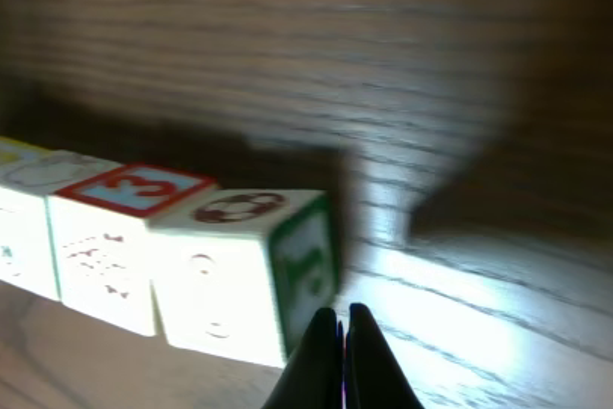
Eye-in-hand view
Question: If a reach ended at the ball block located at (11, 187) instead of the white cube located at (245, 276), which way must the arm go to fix it, right or left?
Answer: right

Question: To slide the ball block located at (11, 187) horizontally in the image until it touches the white cube located at (245, 276), which way does the ball block located at (11, 187) move, left or right?
Answer: right

